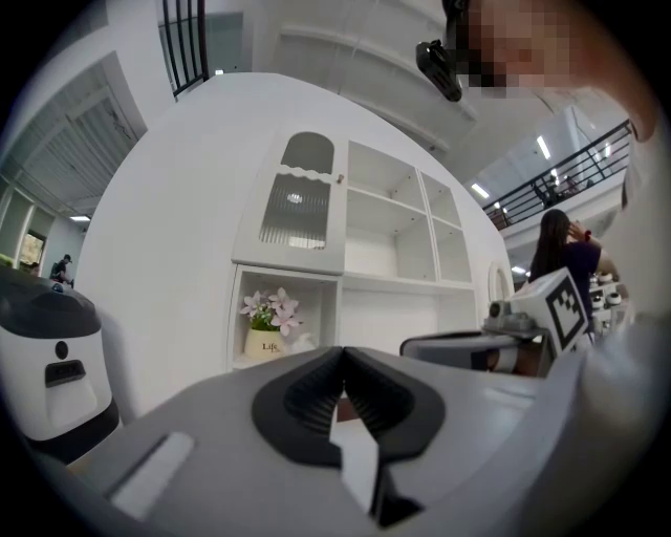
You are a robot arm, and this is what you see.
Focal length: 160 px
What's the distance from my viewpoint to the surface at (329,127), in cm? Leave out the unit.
93.2
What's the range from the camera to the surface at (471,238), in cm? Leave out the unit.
115.5
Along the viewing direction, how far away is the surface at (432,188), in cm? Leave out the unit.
81.3
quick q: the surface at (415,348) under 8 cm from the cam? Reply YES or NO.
NO
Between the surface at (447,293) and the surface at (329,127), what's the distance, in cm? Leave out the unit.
133.8
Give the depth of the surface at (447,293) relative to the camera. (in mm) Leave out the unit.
718
